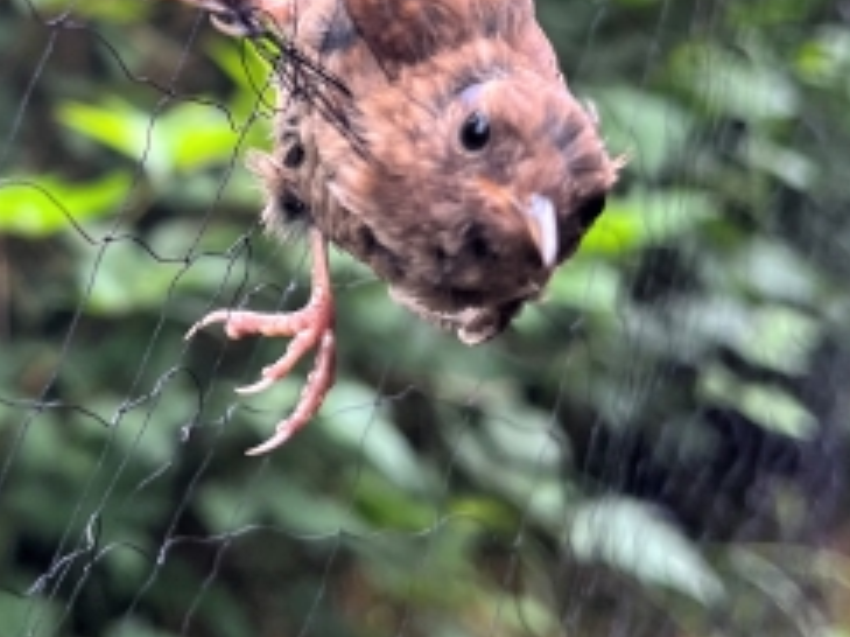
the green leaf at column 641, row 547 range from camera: 0.733 metres
